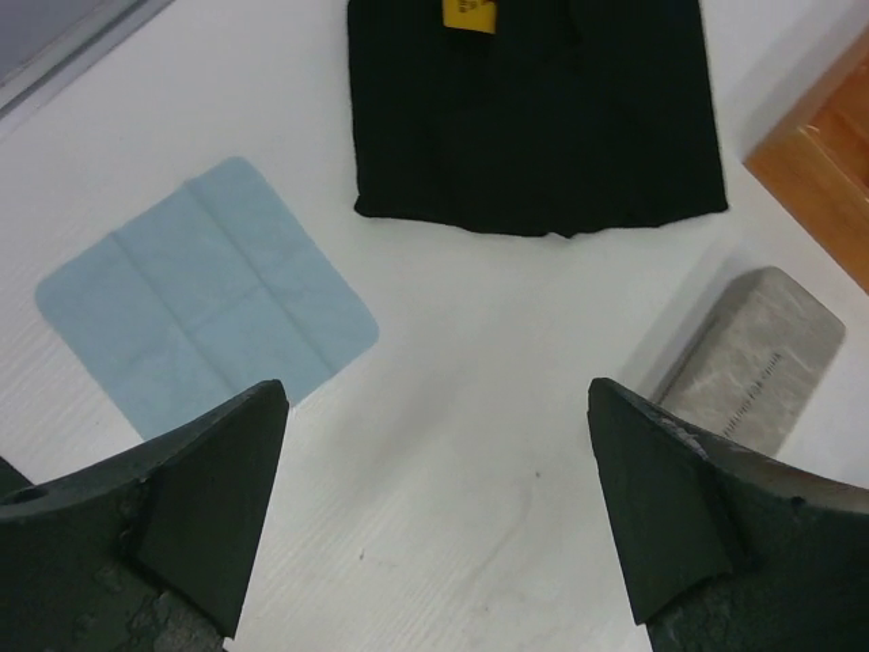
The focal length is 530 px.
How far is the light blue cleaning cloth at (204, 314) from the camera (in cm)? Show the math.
True span ≈ 13.3 cm
Endpoints: (107, 391), (306, 235)
Apparent span = √((306 - 107)² + (391 - 235)²) = 253 px
Depth = focal length × true span / apparent span = 530 × 13.3 / 253 = 27.9 cm
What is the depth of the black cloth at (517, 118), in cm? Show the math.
True span ≈ 21.5 cm
Endpoints: (353, 118), (713, 118)
Apparent span = 713 - 353 = 360 px
Depth = focal length × true span / apparent span = 530 × 21.5 / 360 = 31.7 cm
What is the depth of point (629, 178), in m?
0.308
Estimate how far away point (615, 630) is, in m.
0.299
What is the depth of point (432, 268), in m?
0.311
